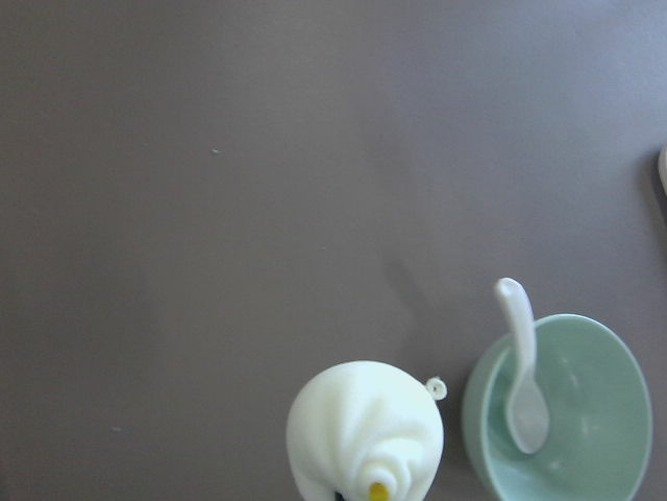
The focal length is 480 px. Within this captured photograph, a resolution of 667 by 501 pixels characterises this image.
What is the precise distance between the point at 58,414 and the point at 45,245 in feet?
0.293

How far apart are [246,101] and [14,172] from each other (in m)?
0.141

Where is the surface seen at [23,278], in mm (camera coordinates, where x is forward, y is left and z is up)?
(253, 162, -13)

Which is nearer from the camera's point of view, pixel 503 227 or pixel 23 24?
pixel 23 24

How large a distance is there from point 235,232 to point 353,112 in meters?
0.123

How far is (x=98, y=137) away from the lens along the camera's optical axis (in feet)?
0.929

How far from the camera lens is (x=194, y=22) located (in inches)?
12.47

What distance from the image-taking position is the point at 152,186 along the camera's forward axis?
29.0 centimetres

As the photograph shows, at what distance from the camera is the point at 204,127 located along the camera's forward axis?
1.006ft

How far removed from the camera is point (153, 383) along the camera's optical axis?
0.272 m

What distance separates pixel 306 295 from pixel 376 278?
0.167ft

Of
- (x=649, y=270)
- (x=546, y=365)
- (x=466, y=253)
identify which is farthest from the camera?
(x=649, y=270)

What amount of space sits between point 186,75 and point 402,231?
176mm

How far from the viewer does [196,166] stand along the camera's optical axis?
30.1cm

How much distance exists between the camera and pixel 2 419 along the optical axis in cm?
24.6

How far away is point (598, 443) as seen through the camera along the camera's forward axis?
1.060 ft

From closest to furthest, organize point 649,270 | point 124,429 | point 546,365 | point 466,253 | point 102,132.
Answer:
point 124,429 < point 102,132 < point 546,365 < point 466,253 < point 649,270

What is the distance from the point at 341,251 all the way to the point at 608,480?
0.749 feet

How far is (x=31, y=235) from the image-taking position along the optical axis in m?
0.258

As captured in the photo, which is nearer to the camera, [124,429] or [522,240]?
[124,429]

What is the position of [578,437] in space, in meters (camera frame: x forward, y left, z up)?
(0.328, -0.166, -0.125)

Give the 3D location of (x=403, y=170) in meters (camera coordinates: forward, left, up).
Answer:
(0.350, -0.050, 0.060)

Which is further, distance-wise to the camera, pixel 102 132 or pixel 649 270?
pixel 649 270
